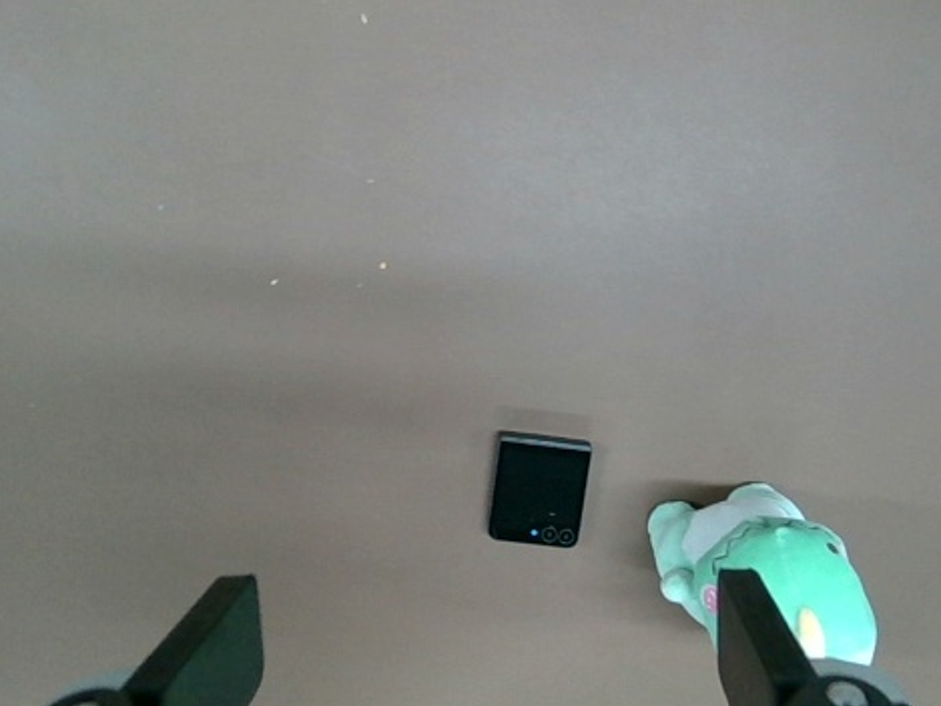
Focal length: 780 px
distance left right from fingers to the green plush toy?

Right: 0.146 m.

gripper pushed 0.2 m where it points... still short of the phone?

Yes.

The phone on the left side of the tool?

No.

